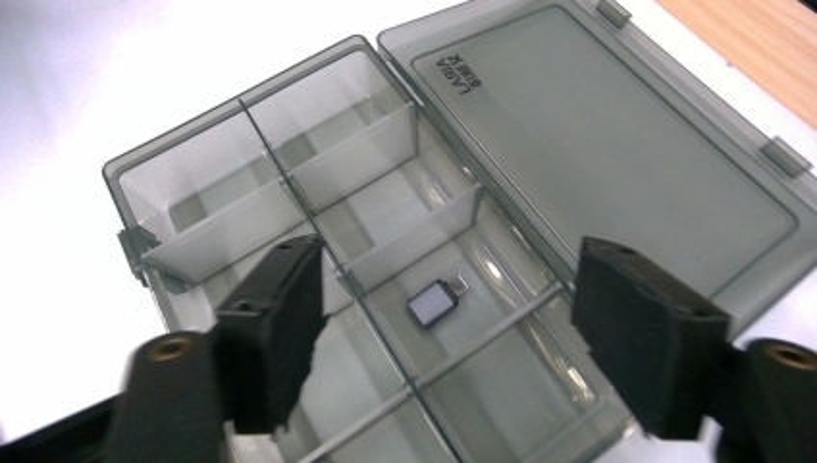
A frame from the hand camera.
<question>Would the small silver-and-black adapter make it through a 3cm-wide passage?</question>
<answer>Yes.</answer>
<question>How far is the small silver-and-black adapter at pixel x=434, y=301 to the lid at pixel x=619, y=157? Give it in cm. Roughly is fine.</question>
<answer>Approximately 12cm.</answer>
